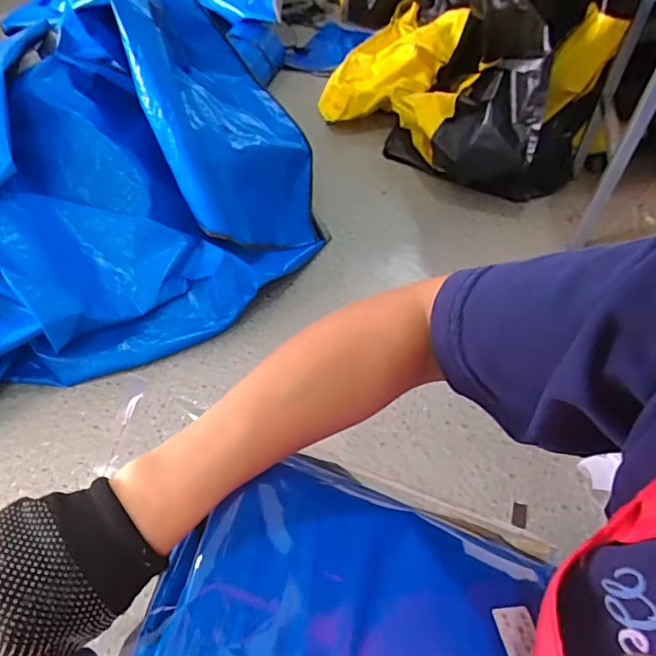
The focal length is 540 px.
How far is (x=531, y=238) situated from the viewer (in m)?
1.608

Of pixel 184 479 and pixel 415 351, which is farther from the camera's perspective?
pixel 415 351

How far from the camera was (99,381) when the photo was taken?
3.677ft

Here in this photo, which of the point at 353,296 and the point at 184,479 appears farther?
the point at 353,296

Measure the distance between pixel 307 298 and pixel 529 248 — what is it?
677 mm

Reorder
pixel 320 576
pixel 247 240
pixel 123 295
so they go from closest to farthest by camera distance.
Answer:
pixel 320 576 < pixel 123 295 < pixel 247 240

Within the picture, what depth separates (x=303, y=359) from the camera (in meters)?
0.323

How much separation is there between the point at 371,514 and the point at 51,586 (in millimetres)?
217

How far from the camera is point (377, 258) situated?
4.875 feet

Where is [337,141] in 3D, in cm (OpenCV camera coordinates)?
(1.6, -63.8, 200.8)

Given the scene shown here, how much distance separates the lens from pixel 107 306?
3.583ft

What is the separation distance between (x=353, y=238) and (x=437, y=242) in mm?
235

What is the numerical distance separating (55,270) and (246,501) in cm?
91.1

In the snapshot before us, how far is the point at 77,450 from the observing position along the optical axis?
38.64 inches

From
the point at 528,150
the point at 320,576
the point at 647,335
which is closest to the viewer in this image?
the point at 647,335

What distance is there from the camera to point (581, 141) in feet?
5.653

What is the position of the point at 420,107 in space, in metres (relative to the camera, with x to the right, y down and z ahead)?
(0.254, -0.635, 1.744)

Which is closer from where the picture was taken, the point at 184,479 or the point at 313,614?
the point at 184,479

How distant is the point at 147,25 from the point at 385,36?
1423 mm

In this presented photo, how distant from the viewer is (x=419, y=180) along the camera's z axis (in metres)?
1.761

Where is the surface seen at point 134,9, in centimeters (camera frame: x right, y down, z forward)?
(-39.0, -62.5, 110.5)

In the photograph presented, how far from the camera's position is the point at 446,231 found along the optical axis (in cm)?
159.3

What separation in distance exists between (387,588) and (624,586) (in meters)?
0.148
